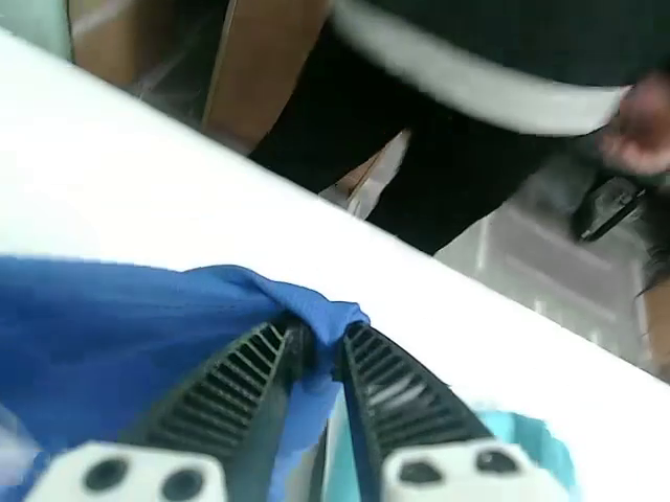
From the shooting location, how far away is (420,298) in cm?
46.6

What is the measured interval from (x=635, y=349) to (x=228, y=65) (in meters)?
1.603

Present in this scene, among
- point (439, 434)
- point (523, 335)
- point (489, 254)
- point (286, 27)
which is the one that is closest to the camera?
point (439, 434)

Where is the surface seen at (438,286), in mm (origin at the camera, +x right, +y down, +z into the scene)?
(94, 36, 483)

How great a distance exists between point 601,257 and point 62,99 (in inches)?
74.17

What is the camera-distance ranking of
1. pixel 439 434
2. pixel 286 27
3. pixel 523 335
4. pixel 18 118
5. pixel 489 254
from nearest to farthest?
pixel 439 434 → pixel 18 118 → pixel 523 335 → pixel 286 27 → pixel 489 254

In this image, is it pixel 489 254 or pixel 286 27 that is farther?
pixel 489 254

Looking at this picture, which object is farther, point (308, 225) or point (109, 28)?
point (109, 28)

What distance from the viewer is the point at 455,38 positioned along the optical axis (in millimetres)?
469

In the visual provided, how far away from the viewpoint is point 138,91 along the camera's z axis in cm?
149.4

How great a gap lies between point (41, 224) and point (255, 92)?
1.086 meters

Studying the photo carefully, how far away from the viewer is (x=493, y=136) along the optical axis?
582 mm

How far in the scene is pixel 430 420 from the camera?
8.9 cm

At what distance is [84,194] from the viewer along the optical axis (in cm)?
39.2

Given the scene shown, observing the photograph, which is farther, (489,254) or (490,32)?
(489,254)

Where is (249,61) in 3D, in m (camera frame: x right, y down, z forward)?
(-0.261, -0.518, 1.287)

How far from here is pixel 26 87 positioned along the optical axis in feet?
1.396

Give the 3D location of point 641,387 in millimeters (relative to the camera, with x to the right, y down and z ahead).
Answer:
(317, 146, 507)

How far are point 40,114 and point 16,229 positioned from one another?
0.122 m

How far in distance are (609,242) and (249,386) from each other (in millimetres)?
2120

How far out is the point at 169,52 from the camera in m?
1.633

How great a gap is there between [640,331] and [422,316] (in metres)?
1.588

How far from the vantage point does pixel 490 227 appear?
1.678m
